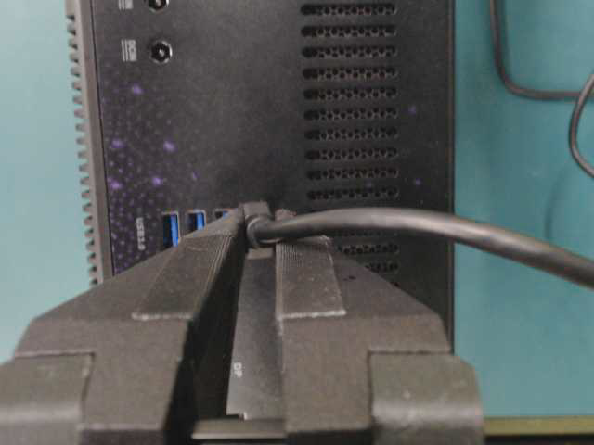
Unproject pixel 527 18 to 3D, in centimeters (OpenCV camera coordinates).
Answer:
(14.6, -13.4, 37.8)

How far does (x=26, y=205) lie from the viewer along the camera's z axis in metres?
0.36

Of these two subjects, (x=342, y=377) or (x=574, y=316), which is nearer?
(x=342, y=377)

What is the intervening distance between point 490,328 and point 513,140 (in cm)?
12.6

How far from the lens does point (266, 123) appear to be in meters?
0.19

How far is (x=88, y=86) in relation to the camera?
17.9cm

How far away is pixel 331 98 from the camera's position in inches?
7.40

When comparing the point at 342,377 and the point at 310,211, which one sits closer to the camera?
the point at 342,377

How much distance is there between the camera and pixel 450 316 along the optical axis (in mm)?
204

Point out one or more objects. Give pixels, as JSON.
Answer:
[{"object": "black USB", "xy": [251, 214]}]

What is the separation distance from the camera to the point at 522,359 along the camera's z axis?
16.21 inches

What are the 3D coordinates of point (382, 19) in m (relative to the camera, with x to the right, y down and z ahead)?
(0.027, -0.065, 0.186)

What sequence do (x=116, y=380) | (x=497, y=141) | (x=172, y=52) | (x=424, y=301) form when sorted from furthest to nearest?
(x=497, y=141), (x=424, y=301), (x=172, y=52), (x=116, y=380)

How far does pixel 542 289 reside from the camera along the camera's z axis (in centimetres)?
40.7

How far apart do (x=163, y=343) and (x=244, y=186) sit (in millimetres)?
108

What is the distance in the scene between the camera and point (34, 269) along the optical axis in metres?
0.37

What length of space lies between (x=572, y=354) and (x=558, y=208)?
3.97 inches

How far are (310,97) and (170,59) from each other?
44 millimetres
